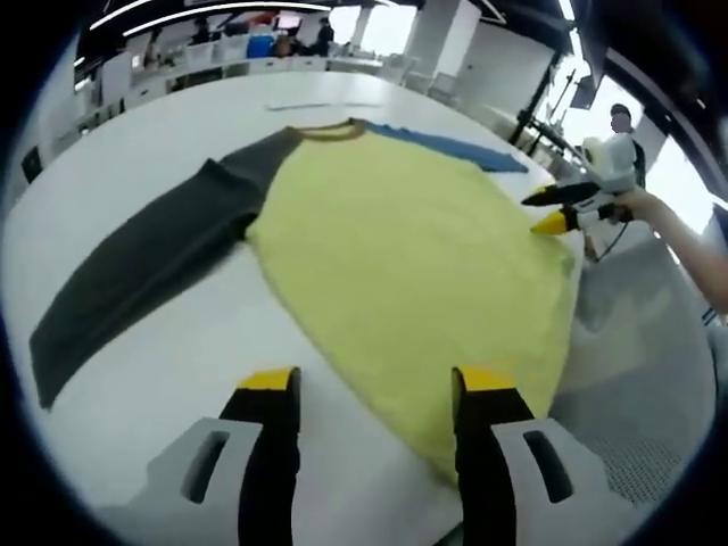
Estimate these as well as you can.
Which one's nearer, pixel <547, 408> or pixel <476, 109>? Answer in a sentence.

That would be pixel <547, 408>.

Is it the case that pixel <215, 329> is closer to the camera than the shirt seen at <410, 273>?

yes

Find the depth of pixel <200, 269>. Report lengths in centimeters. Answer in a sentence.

I'd estimate 14.0 cm.

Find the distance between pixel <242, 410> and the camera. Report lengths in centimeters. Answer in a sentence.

It's 6.8 cm away.

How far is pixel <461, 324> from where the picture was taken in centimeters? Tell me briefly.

Approximately 16.2 cm.

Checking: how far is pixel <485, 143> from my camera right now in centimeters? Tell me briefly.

Roughly 53.0 cm from the viewpoint.

